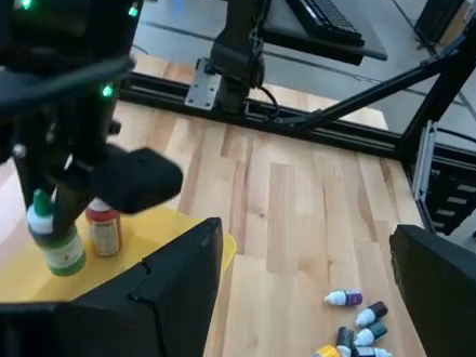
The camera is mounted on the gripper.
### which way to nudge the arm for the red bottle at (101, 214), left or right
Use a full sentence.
Relative to the end effector, the red bottle at (101, 214) falls on the left.

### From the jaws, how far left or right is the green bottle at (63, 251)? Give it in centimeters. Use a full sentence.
Centering the tool tip on the green bottle at (63, 251) calls for a sideways translation of 21.1 cm left.

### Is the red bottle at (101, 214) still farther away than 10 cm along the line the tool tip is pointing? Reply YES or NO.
YES

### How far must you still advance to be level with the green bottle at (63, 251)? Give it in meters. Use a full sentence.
Looking down the gripper's axis, the fingertips are behind the green bottle at (63, 251) by 0.181 m.

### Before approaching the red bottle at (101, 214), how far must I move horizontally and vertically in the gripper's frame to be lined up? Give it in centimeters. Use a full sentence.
The in-plane displacement from the gripper axis to the red bottle at (101, 214) amounts to 19.7 cm left and 10.9 cm down.

